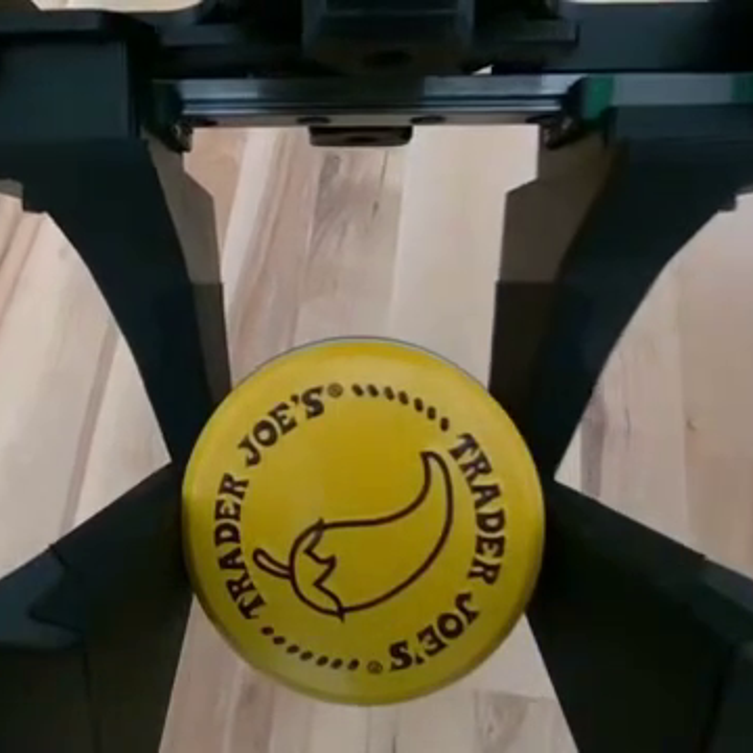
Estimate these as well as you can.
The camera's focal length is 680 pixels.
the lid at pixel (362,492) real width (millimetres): 46
